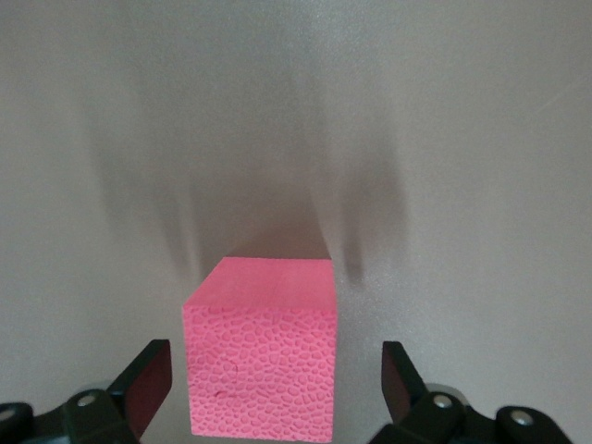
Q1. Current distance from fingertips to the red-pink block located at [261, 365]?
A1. The distance separating the red-pink block located at [261, 365] from the fingertips is 25 millimeters.

